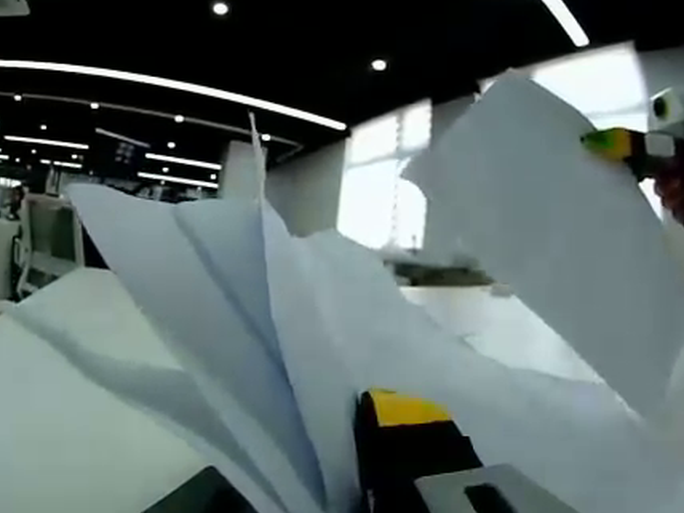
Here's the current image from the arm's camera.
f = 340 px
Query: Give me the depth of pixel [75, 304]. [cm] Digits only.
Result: 38.5
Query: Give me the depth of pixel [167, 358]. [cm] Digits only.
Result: 29.8
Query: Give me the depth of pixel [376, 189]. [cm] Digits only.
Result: 426.9
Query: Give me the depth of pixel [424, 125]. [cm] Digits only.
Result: 362.0
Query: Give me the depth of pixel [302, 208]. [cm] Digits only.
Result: 592.5
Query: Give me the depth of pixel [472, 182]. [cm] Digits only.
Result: 25.7
